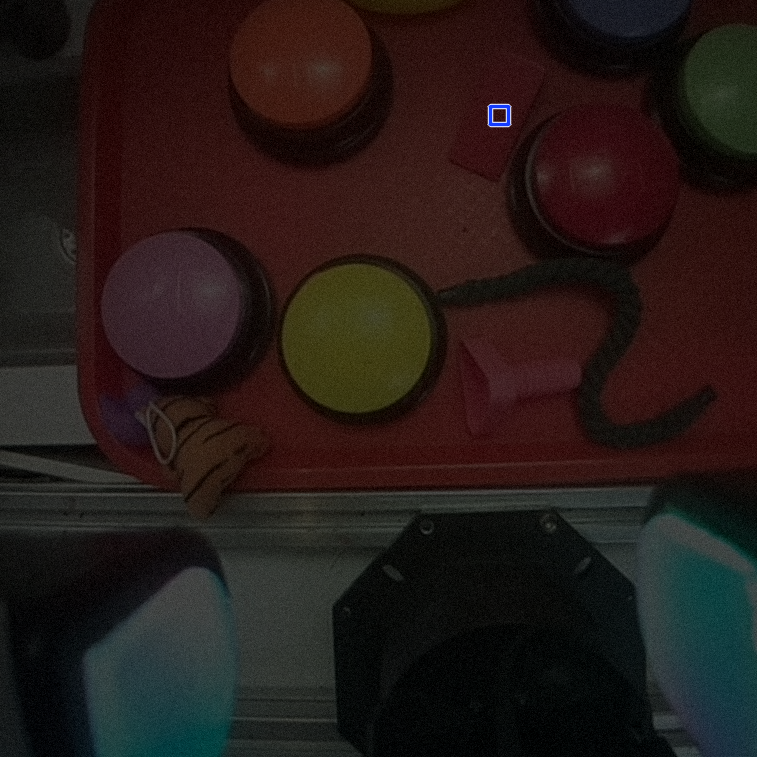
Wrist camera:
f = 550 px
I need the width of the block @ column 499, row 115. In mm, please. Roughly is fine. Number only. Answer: 30
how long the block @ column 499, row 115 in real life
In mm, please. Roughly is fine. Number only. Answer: 62
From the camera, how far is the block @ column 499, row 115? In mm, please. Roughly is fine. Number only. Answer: 284
